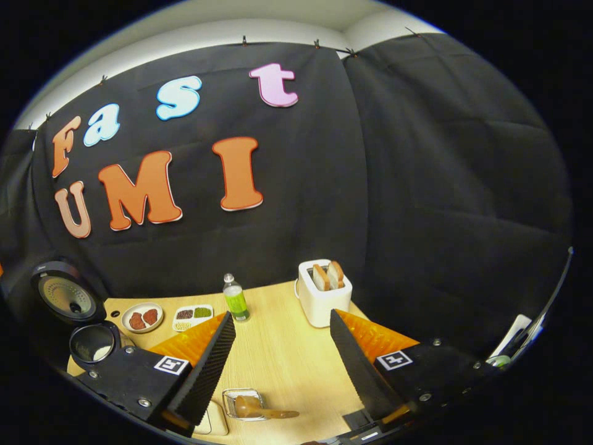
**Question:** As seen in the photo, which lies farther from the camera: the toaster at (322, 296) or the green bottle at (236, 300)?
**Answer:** green bottle

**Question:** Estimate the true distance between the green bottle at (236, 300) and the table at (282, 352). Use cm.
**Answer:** 23.6

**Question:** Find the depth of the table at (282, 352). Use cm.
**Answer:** 44.7

